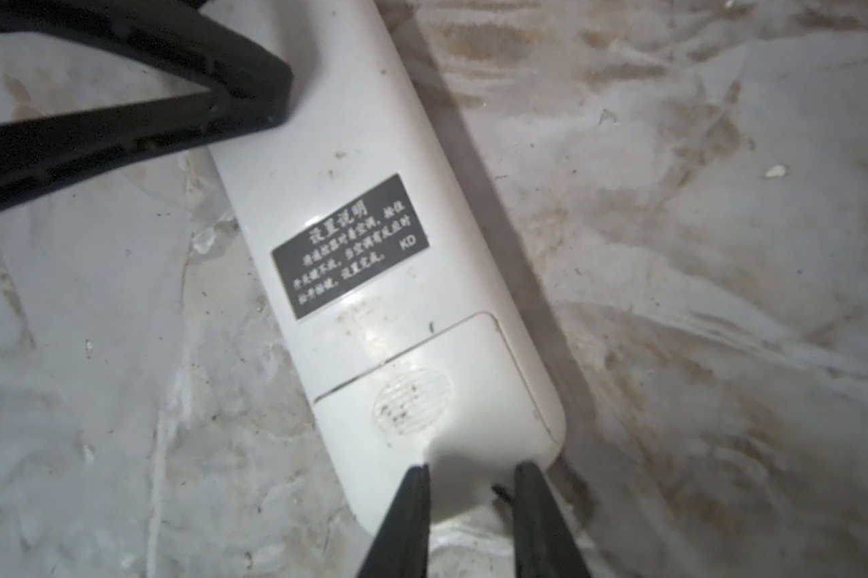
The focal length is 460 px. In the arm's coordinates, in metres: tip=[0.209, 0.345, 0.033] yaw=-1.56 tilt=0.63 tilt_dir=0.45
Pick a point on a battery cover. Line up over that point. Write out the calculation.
Battery cover: at (430, 383)
Spot straight below the gripper: (466, 489)
Offset right in the picture: about -0.008 m
Offset up in the picture: about 0.020 m
Picture right, in the arm's axes = (cos(yaw), sin(yaw)) = (cos(-1.56), sin(-1.56)) = (0.011, -1.000)
Picture up, in the arm's axes = (-sin(yaw), cos(yaw)) = (1.000, 0.011)
Move = offset right * picture right + offset up * picture up = -0.008 * (0.011, -1.000) + 0.020 * (1.000, 0.011) = (0.020, 0.008) m
New position = tip + move = (0.209, 0.345) + (0.020, 0.008) = (0.229, 0.353) m
Distance to move = sqrt(0.020^2 + 0.008^2) = 0.022 m
Lined up already (within 0.02 m)? 0.022 >= 0.02, so no
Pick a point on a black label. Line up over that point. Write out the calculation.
Black label: at (349, 246)
Spot straight below the gripper: (466, 489)
Offset right in the picture: about -0.026 m
Offset up in the picture: about 0.048 m
Picture right, in the arm's axes = (cos(yaw), sin(yaw)) = (cos(-1.56), sin(-1.56)) = (0.011, -1.000)
Picture up, in the arm's axes = (-sin(yaw), cos(yaw)) = (1.000, 0.011)
Move = offset right * picture right + offset up * picture up = -0.026 * (0.011, -1.000) + 0.048 * (1.000, 0.011) = (0.048, 0.027) m
New position = tip + move = (0.209, 0.345) + (0.048, 0.027) = (0.257, 0.372) m
Distance to move = sqrt(0.048^2 + 0.027^2) = 0.055 m
Lined up already (within 0.02 m)? 0.055 >= 0.02, so no
